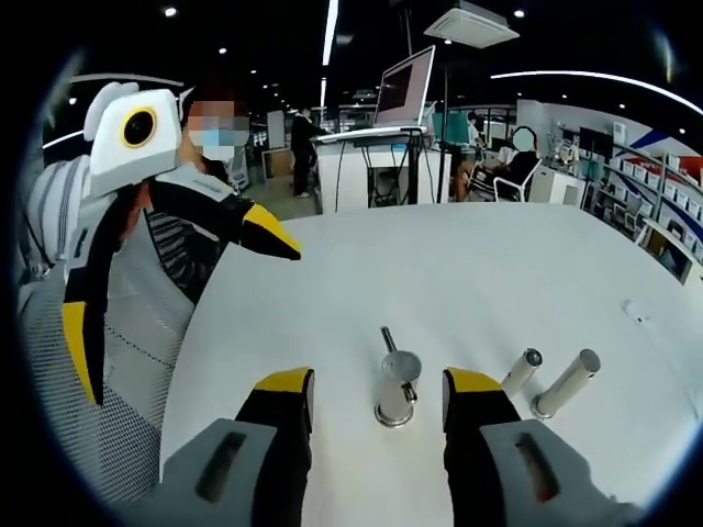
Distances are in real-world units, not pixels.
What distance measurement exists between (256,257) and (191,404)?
24.2 cm

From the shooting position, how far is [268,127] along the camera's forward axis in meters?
3.920

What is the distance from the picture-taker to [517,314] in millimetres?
210

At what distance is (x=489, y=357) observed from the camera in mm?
171

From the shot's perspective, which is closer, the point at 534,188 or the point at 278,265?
the point at 278,265

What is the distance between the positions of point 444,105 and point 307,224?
1.589 meters

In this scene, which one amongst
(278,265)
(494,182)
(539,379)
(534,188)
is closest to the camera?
(539,379)

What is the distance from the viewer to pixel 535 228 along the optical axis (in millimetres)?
410

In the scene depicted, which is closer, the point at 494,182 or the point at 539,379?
the point at 539,379

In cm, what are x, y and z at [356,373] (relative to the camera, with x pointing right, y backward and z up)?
(-0.8, -16.9, -8.1)

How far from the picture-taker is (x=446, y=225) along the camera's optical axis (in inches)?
16.02

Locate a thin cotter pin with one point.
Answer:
(386, 338)

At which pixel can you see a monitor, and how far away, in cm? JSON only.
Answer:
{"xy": [404, 88], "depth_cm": 50.4}

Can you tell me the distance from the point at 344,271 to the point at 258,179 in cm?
521.6

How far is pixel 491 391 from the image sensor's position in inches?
3.08

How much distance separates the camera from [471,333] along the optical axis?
0.196 metres

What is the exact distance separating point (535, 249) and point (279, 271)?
1.357 feet

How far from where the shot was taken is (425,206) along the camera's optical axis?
0.501 metres

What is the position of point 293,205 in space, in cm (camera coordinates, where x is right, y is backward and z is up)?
(-107.5, -325.3, 94.4)

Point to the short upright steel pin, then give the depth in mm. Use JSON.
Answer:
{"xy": [522, 372], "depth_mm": 102}
